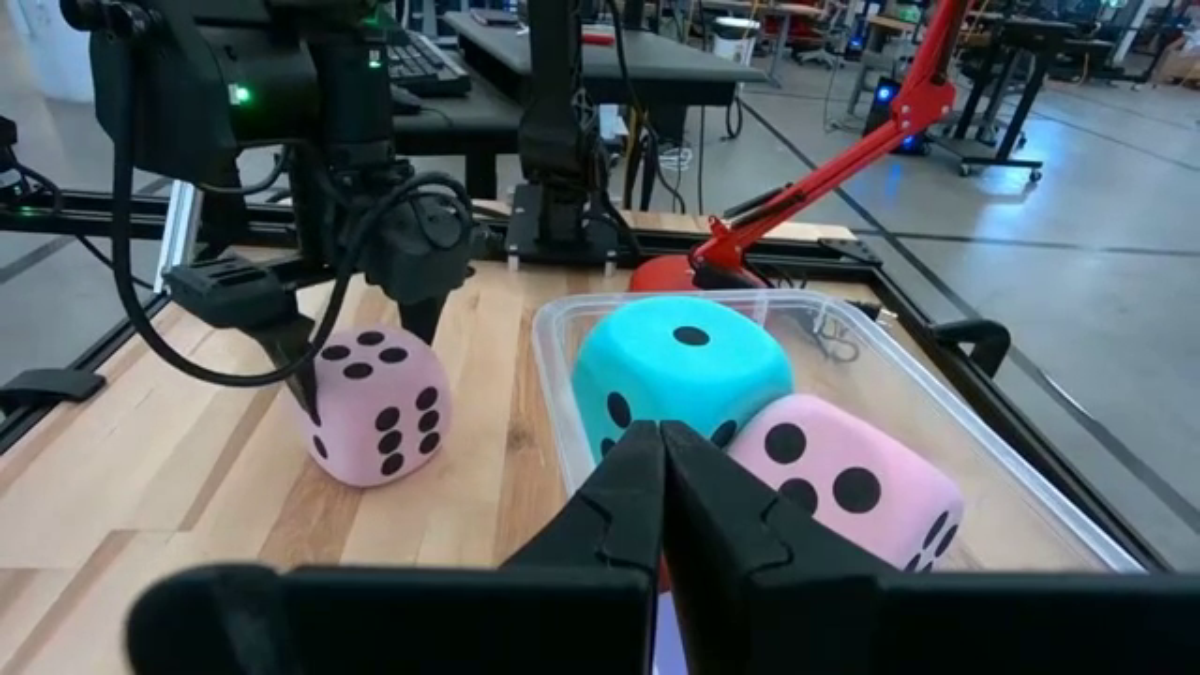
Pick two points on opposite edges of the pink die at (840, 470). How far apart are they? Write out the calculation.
Actual size ≈ 8.8 cm
Edges: (754, 419), (952, 537)
Apparent size = √((952 - 754)² + (537 - 419)²) = 230 px
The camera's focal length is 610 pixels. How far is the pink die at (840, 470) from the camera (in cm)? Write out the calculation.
Distance = focal length × actual size / apparent size = 610 × 8.8 / 230 = 23.3 cm
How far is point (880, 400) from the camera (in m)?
0.324
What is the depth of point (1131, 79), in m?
5.470
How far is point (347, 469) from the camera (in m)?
0.379
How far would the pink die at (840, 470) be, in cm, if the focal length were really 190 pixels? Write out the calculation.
Distance = focal length × actual size / apparent size = 190 × 8.8 / 230 = 7.3 cm
